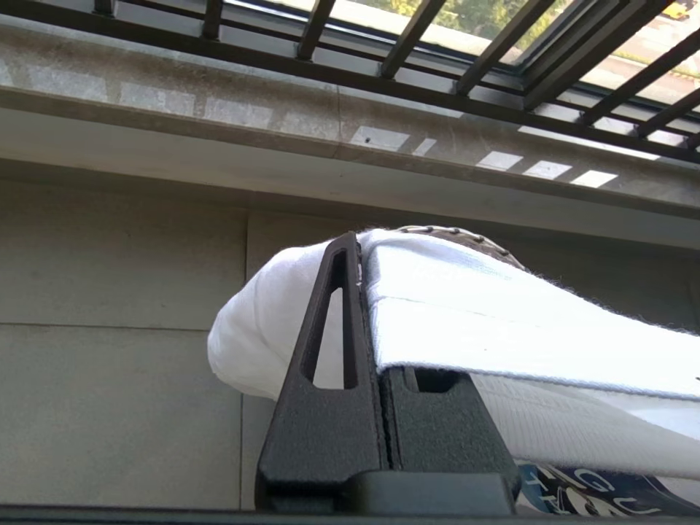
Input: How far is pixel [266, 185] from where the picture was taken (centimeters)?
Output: 86.5 centimeters
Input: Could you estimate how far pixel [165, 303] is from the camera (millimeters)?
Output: 843 millimeters
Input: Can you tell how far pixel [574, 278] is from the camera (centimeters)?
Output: 126.5 centimeters
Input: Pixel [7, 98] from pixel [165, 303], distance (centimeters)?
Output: 40.1 centimeters
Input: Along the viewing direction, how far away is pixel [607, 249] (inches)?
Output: 51.8 inches
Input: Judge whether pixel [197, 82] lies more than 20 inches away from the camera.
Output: Yes
